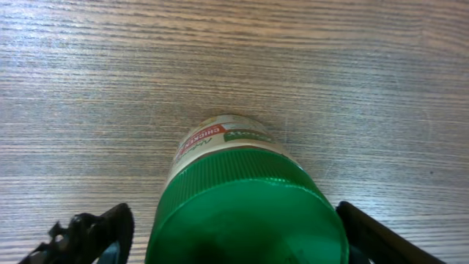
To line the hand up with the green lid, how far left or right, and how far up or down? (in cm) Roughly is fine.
Right by 0 centimeters / up by 2 centimeters.
